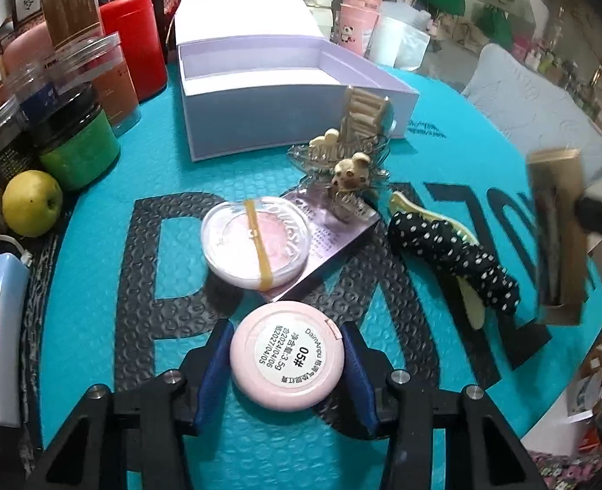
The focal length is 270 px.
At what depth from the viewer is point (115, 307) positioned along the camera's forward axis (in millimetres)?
117

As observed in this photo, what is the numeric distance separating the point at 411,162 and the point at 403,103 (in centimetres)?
6.2

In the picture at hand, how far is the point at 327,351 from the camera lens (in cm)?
10.0

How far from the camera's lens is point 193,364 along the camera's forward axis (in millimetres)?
80

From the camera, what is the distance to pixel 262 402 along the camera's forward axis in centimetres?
8.7

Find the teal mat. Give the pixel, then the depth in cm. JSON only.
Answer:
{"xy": [113, 173], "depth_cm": 17.8}

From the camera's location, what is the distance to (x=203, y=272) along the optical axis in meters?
0.138

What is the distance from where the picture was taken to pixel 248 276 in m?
0.116

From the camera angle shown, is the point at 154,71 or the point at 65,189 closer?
the point at 65,189

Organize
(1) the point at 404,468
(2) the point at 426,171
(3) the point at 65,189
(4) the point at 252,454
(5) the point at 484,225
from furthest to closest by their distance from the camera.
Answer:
(2) the point at 426,171 > (5) the point at 484,225 > (3) the point at 65,189 > (4) the point at 252,454 > (1) the point at 404,468

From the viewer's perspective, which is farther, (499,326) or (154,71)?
(154,71)

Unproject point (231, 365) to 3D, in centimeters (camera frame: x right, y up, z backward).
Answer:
(-2.7, -4.8, -9.4)

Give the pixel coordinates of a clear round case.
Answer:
(257,242)

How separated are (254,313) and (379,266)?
0.087 metres

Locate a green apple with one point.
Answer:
(32, 203)

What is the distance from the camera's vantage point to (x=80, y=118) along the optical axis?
129mm

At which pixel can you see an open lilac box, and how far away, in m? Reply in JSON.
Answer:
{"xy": [285, 109], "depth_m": 0.188}

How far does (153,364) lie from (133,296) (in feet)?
0.135

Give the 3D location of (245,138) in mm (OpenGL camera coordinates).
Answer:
(-43, 85, -196)

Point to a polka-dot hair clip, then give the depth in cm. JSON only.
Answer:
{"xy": [452, 255], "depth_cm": 13.6}

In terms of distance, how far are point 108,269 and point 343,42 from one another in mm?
588

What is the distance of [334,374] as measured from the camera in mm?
96
